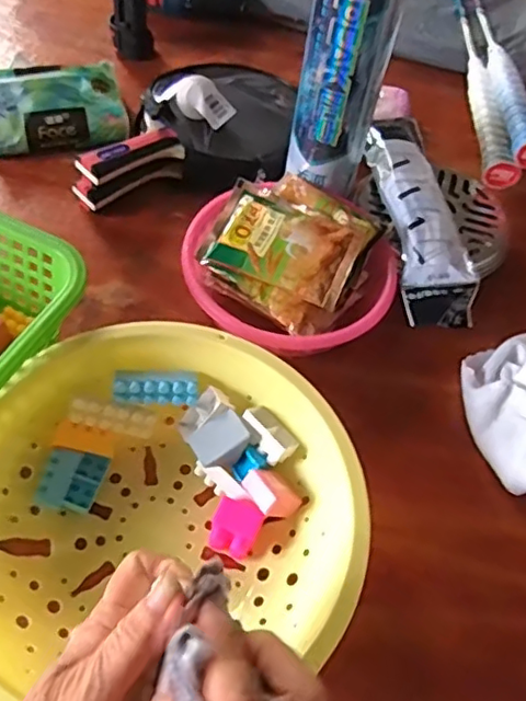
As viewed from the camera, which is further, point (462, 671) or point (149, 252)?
point (149, 252)

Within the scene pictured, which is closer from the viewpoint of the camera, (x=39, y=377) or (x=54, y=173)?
(x=39, y=377)

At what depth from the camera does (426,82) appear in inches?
29.81

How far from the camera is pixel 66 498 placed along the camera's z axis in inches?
17.19

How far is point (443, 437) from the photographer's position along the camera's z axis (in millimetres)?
489

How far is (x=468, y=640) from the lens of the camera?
0.423m

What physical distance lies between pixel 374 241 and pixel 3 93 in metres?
0.373

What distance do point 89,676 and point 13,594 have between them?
16.0 cm

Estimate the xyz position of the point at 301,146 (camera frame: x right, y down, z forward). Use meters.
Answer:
(0.033, -0.176, 0.558)

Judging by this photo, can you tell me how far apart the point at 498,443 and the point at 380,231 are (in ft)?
0.622

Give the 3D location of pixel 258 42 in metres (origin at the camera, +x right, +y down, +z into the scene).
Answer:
(-0.006, -0.378, 0.789)

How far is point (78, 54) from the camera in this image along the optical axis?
73.7cm

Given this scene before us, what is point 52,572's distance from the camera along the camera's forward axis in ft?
1.374

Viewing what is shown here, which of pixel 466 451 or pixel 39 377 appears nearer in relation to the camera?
pixel 39 377

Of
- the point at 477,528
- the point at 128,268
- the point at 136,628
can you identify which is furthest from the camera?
the point at 128,268

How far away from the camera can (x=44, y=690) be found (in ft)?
0.850

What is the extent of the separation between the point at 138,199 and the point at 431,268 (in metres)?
0.280

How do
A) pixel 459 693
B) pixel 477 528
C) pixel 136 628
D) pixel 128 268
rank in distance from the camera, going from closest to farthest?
1. pixel 136 628
2. pixel 459 693
3. pixel 477 528
4. pixel 128 268

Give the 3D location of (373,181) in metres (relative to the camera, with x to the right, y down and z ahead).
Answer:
(0.103, -0.158, 0.607)

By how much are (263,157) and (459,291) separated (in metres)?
0.226

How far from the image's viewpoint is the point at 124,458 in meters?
0.468

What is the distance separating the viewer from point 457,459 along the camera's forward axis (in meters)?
0.479

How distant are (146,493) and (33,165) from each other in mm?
356
